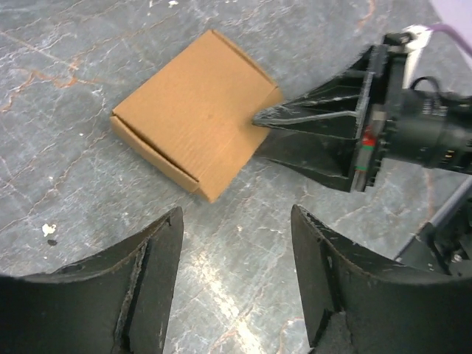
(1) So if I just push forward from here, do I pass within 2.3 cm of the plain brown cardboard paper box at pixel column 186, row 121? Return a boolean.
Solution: false
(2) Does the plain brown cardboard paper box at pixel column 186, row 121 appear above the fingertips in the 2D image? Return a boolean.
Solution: true
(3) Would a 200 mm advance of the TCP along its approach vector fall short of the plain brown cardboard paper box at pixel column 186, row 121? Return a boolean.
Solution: false
